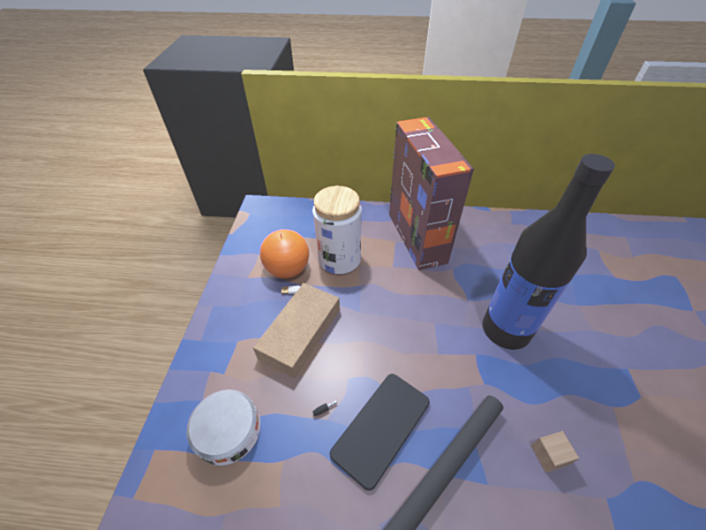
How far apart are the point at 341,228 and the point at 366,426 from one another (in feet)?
0.931

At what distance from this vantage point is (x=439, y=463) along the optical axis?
0.446m

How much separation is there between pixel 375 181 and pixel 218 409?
0.659 meters

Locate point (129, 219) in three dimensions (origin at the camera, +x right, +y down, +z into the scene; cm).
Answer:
(-114.0, -23.2, 192.4)

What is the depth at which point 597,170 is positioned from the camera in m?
0.362

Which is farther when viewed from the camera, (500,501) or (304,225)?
(304,225)

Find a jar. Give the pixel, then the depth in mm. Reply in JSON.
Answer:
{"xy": [338, 229], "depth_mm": 585}

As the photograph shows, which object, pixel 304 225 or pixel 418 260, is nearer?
pixel 418 260

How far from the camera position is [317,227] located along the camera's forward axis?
1.985ft

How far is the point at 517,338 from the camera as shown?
0.546 meters

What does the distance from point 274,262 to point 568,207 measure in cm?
42.1

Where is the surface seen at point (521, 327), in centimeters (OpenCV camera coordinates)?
(23.4, 8.6, 52.5)

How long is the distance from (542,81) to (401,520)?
791 millimetres

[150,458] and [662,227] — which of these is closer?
[150,458]

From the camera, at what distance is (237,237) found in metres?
0.737

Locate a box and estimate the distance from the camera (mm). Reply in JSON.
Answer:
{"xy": [427, 191], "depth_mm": 564}

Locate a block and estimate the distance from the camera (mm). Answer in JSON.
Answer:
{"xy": [554, 451], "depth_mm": 445}

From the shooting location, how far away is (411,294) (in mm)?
641

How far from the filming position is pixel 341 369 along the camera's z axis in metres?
0.551

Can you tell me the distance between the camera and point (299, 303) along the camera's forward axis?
588mm
